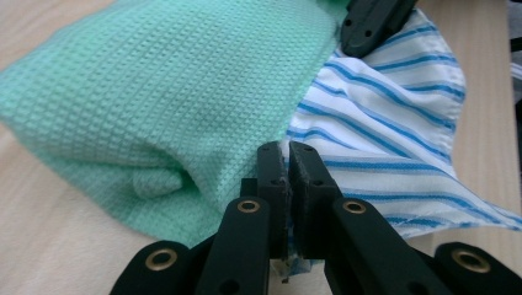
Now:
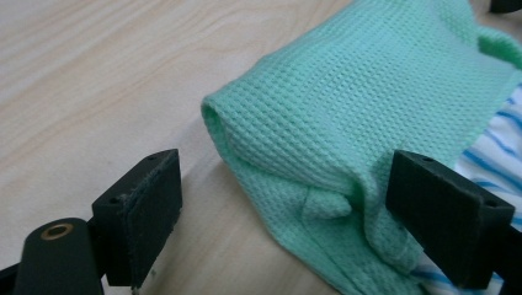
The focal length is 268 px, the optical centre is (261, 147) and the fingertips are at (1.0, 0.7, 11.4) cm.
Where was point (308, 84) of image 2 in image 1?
[97, 57]
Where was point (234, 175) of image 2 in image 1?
[48, 170]
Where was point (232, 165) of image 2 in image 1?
[41, 160]
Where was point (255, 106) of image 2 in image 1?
[31, 91]
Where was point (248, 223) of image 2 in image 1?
[86, 214]
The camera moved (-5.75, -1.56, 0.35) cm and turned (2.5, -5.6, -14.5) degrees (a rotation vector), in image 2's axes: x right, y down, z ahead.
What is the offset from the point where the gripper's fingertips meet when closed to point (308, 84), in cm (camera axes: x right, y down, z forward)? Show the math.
In image 1: (97, 57)
Lens distortion: small
Without the rotation = (97, 57) rotated by (-2.5, 5.6, 14.5) degrees = (157, 41)
Shift in x = 157 - 308 = -151 px
Pixels from centre = 157 - 261 = -104 px
Depth = (focal length * move right - pixels from centre * move ahead) / shift = (268 * (-5.75) - (-104) * 0.35) / (-151) = (-1541 - (-36.4)) / (-151) = -1504.6 / (-151) = 10.0 cm
Right of the camera = (x - centre x) * depth / focal length = (308 - 261) * 10.0 / 268 = 1.8 cm
Down from the camera = (y - centre y) * depth / focal length = (84 - 147) * 10.0 / 268 = -2.4 cm
From the fingertips = (right, down, depth) - fingertips = (1.8, -2.4, 10.0) - (1.0, 0.7, 11.4) = (0.8, -3.1, -1.4) cm
Between the fingers? no
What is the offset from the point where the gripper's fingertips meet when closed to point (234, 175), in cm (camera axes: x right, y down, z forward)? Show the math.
In image 1: (48, 170)
Lens distortion: small
Without the rotation = (48, 170) rotated by (-2.5, 5.6, 14.5) degrees = (87, 132)
Shift in x = 87 - 234 = -147 px
Pixels from centre = 87 - 261 = -174 px
Depth = (focal length * move right - pixels from centre * move ahead) / shift = (268 * (-5.75) - (-174) * 0.35) / (-147) = (-1541 - (-60.9)) / (-147) = -1480.1 / (-147) = 10.1 cm
Right of the camera = (x - centre x) * depth / focal length = (234 - 261) * 10.1 / 268 = -1.0 cm
Down from the camera = (y - centre y) * depth / focal length = (175 - 147) * 10.1 / 268 = 1.1 cm
From the fingertips = (right, down, depth) - fingertips = (-1.0, 1.1, 10.1) - (1.0, 0.7, 11.4) = (-2.0, 0.4, -1.3) cm
Between the fingers? yes
